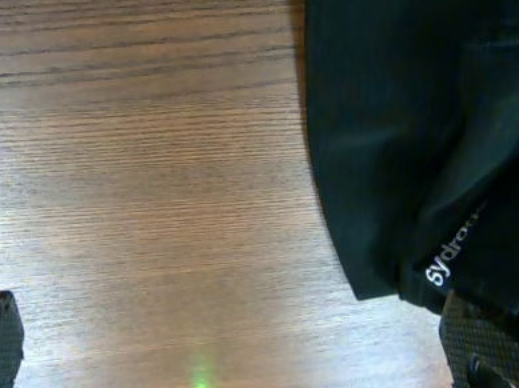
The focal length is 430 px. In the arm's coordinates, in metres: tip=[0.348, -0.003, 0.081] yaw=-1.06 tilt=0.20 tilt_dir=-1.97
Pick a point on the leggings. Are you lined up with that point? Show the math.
Leggings: pixel (474, 79)
Spot straight below the gripper: (204, 110)
Error right in the picture ≈ 0.085 m
Error up in the picture ≈ 0.025 m
Picture right, in the arm's axes = (cos(yaw), sin(yaw)) = (cos(-1.06), sin(-1.06)) = (0.489, -0.872)
Picture up, in the arm's axes = (-sin(yaw), cos(yaw)) = (0.872, 0.489)
Move = error right × picture right + error up × picture up = 0.085 × (0.489, -0.872) + 0.025 × (0.872, 0.489) = (0.063, -0.062) m
Goal = tip + move = (0.348, -0.003) + (0.063, -0.062) = (0.411, -0.065) m
Distance to move = √(0.063² + (-0.062)²) = 0.088 m
Lined up (within 0.02 m)? 0.088 ≥ 0.02, so no
